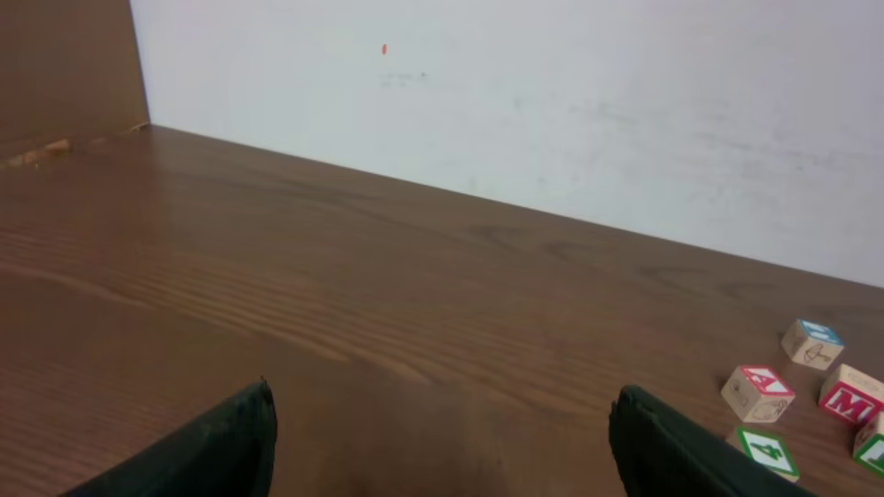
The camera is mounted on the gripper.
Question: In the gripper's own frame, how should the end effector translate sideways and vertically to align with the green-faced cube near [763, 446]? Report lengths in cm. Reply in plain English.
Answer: In the end effector's frame, pointing the fingers straight at the green-faced cube near [763, 446] calls for a shift of 20.0 cm right and 16.2 cm down.

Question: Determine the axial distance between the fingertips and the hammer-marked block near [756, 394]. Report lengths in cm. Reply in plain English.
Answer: 17.4 cm.

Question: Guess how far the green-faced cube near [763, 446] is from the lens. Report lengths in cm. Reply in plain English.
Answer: I'd estimate 27.9 cm.

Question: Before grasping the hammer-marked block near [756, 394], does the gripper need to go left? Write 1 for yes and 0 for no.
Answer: 0

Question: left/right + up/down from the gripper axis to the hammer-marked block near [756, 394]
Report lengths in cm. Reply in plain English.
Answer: Aligning the claw with the hammer-marked block near [756, 394] in the tool frame takes 22.7 cm right and 16.6 cm down.

